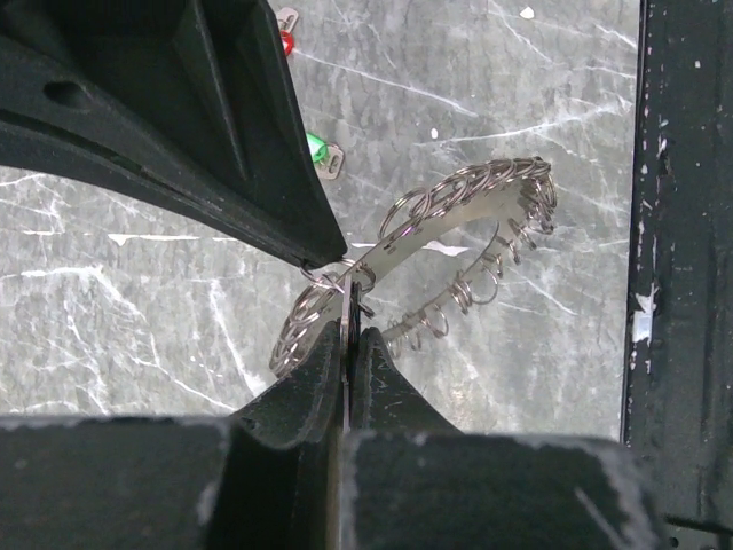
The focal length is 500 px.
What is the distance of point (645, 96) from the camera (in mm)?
317

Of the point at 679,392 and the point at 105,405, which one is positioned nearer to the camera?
the point at 679,392

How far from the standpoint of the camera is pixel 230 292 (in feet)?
1.337

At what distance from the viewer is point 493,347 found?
0.333 m

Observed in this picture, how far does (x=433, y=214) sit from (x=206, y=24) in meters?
0.084

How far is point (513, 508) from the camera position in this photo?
3.0cm

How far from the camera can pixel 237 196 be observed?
136 millimetres

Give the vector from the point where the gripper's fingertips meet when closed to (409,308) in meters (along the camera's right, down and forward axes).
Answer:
(0.034, 0.006, 0.208)

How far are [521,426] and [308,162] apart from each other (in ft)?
0.806

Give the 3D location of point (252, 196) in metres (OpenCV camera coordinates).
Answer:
(-0.032, -0.022, 0.139)

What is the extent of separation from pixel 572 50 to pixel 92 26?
314 mm

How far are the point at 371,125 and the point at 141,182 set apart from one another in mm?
272

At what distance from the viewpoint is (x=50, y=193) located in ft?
1.608

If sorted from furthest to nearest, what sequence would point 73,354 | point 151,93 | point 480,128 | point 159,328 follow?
1. point 73,354
2. point 159,328
3. point 480,128
4. point 151,93

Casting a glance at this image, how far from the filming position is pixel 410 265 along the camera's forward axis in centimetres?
35.9

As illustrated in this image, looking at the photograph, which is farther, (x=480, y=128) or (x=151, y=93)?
(x=480, y=128)

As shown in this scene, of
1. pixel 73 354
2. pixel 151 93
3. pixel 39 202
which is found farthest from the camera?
pixel 39 202

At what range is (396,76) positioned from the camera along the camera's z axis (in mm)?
380

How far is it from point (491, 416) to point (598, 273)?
4.61 inches

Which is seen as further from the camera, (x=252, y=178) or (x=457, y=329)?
(x=457, y=329)

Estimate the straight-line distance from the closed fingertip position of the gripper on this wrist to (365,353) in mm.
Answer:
31

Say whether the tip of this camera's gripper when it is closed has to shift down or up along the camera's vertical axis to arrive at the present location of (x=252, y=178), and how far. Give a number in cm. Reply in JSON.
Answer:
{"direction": "up", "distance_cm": 4.6}

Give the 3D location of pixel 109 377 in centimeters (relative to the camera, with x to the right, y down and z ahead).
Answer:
(-22.7, 9.1, 44.0)

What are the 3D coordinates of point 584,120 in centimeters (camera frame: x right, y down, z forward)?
(14.7, -10.4, 32.9)

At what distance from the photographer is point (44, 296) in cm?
47.8

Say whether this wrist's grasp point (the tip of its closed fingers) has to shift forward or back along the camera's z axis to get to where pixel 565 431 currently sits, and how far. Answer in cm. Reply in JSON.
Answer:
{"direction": "forward", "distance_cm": 16.2}

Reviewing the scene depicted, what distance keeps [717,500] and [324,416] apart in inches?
12.05
